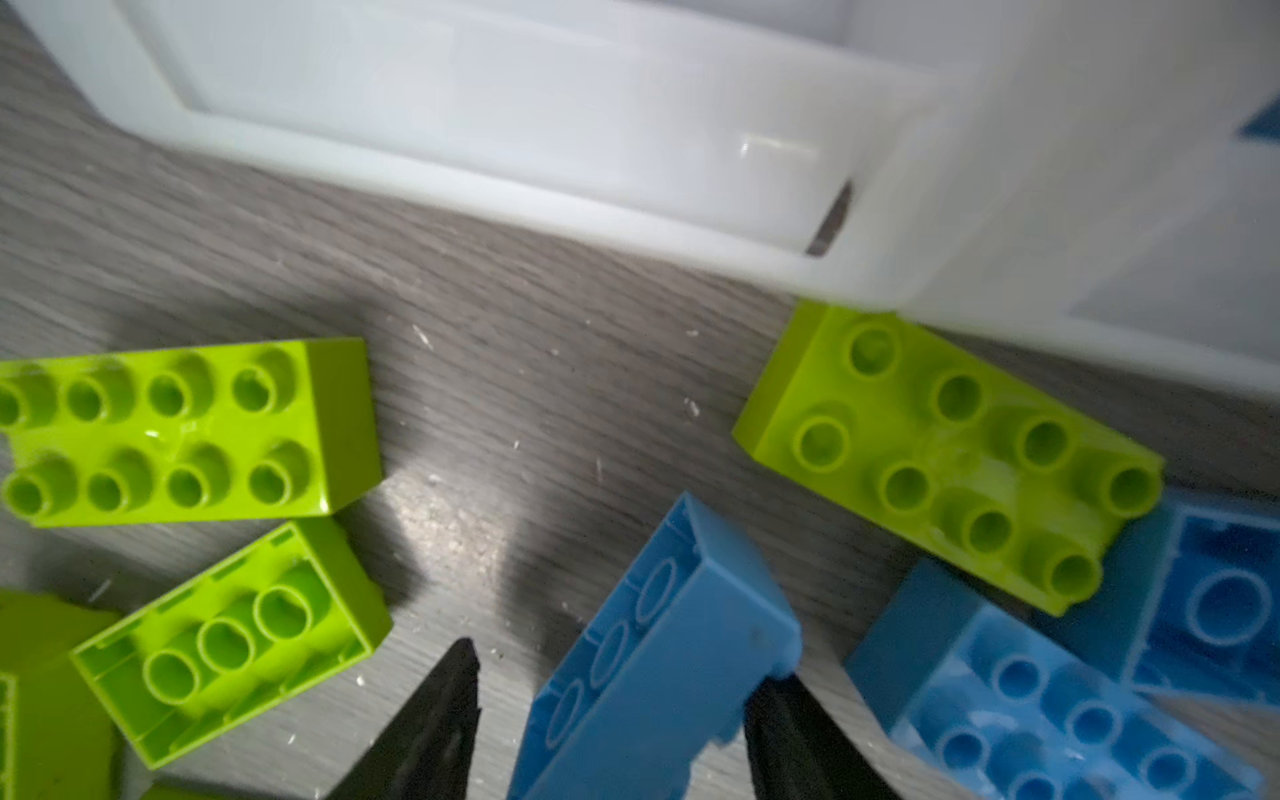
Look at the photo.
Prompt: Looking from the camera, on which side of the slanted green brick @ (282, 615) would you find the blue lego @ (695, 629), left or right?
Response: Right.

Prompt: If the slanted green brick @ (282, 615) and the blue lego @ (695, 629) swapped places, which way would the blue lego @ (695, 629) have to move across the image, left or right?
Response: Left.

